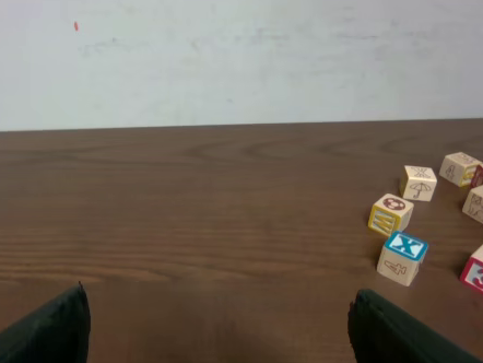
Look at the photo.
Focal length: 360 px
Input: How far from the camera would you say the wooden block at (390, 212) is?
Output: The wooden block at (390, 212) sits about 0.345 m away.
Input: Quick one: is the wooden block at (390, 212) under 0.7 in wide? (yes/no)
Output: no
